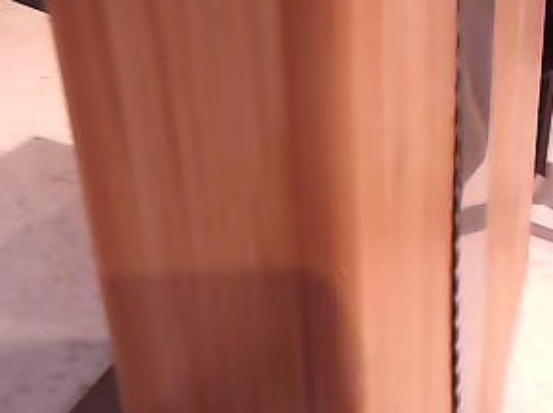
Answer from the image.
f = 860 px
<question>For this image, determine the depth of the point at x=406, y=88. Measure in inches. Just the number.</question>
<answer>4</answer>
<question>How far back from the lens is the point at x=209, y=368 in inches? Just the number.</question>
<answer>4</answer>
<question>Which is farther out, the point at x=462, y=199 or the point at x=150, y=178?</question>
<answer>point at x=462, y=199</answer>
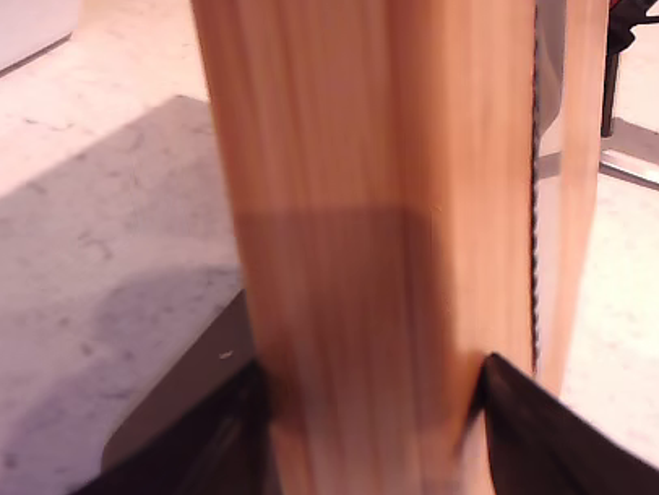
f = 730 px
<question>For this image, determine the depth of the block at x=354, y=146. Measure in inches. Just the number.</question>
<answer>3</answer>
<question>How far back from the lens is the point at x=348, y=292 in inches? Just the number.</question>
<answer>4</answer>
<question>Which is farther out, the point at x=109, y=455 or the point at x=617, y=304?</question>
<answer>point at x=617, y=304</answer>
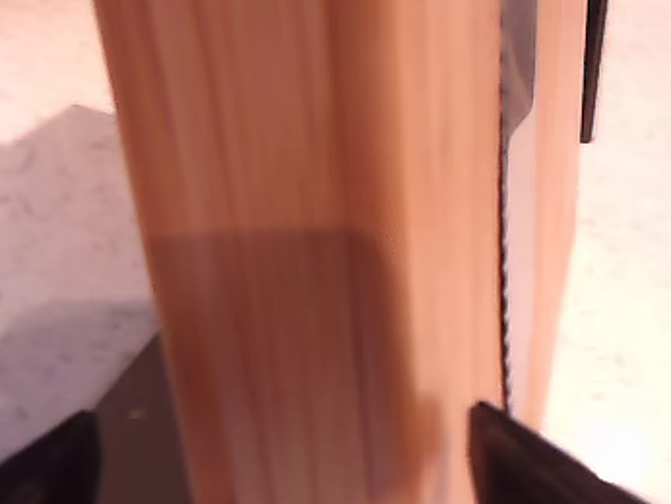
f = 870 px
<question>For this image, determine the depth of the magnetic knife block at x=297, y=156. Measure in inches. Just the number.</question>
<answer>4</answer>
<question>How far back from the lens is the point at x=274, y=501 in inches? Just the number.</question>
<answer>5</answer>
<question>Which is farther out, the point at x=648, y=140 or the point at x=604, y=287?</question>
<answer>point at x=648, y=140</answer>
